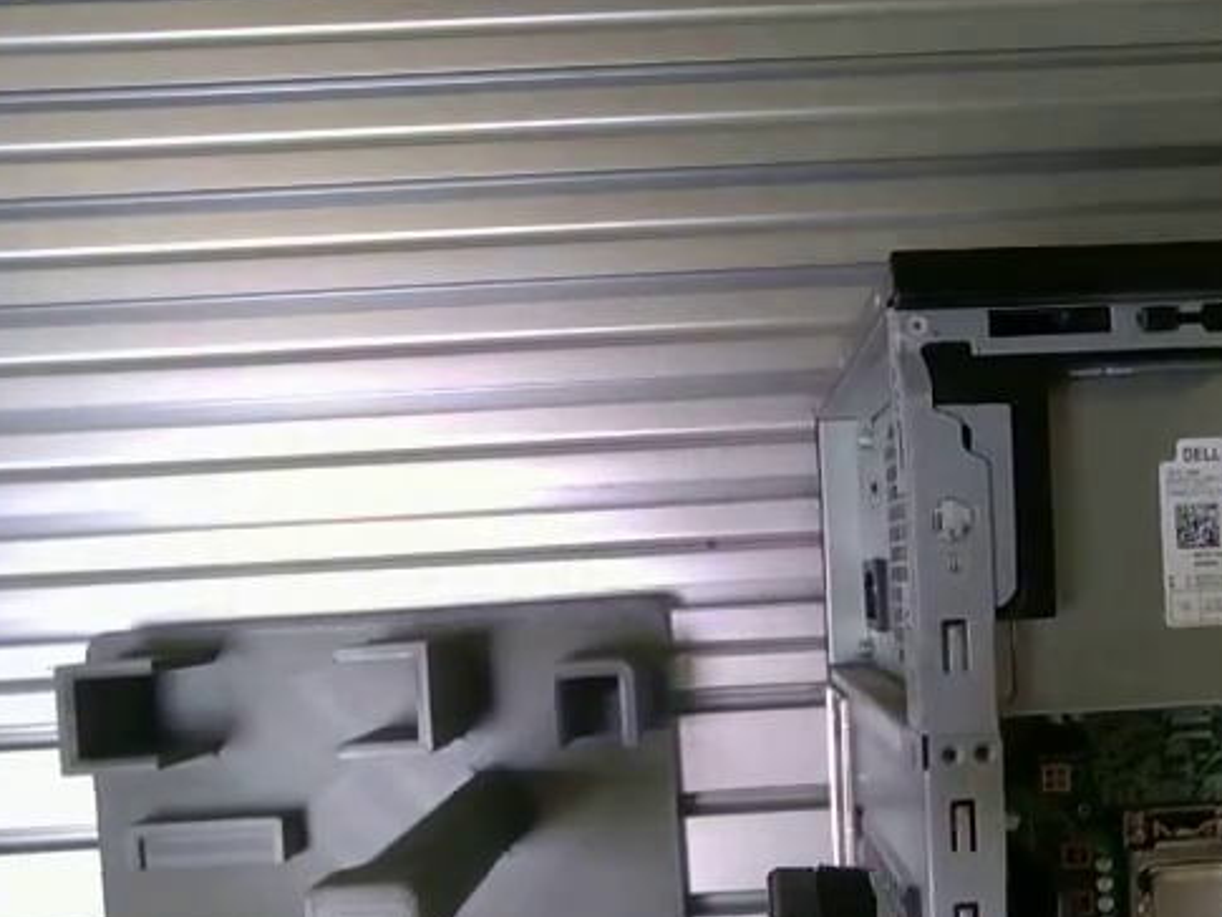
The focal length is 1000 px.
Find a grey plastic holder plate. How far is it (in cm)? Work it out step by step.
Position in the image: (263, 759)
Edges: (101, 838), (676, 801)
Span in the image = sqrt((676 - 101)**2 + (838 - 801)**2) = 576 px
True span ~ 21.6 cm
Distance = focal length * true span / span in the image = 1000 * 21.6 / 576 = 37.5 cm
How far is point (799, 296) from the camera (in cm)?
37.5
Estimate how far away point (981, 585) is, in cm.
20.9
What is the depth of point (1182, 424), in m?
0.225
